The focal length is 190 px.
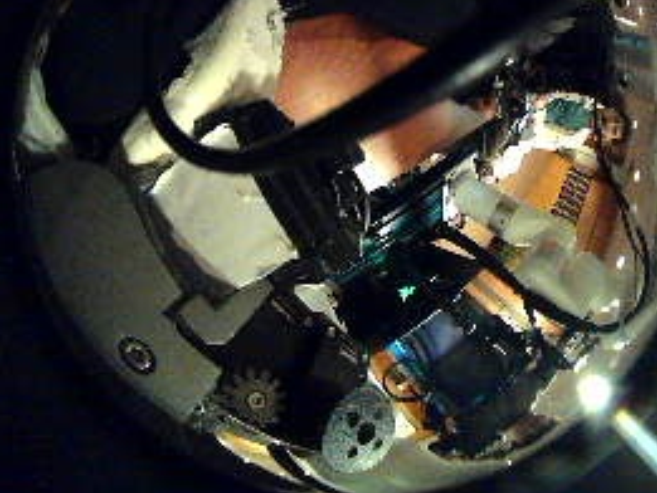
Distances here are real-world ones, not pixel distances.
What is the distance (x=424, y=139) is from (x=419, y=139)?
0.035 feet

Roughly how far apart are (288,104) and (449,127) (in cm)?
23.9

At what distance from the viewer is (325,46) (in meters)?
0.101

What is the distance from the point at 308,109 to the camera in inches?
5.61

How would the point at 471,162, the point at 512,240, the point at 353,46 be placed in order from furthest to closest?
1. the point at 471,162
2. the point at 512,240
3. the point at 353,46

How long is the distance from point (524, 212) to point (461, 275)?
0.207 m

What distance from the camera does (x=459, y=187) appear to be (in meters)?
0.374

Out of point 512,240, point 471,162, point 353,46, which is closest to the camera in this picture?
point 353,46

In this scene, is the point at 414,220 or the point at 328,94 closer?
the point at 328,94

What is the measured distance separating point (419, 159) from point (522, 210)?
272 mm

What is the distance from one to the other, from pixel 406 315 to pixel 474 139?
0.800m

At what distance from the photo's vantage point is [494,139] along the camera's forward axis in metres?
0.555

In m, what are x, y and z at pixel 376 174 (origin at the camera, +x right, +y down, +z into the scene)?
(0.060, -0.087, 0.224)

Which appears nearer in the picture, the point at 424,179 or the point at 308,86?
the point at 308,86

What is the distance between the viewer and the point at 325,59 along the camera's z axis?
0.361 feet

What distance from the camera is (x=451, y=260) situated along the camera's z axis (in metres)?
0.479

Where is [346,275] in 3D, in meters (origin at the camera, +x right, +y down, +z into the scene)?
(0.039, 0.067, 0.461)

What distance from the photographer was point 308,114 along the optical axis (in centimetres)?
14.6

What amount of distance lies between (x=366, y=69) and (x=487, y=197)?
0.381 metres

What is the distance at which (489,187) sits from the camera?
330 millimetres

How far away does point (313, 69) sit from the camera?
4.53 inches

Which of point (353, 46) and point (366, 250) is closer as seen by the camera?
point (353, 46)

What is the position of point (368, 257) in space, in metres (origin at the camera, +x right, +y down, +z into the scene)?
(0.089, 0.028, 0.447)
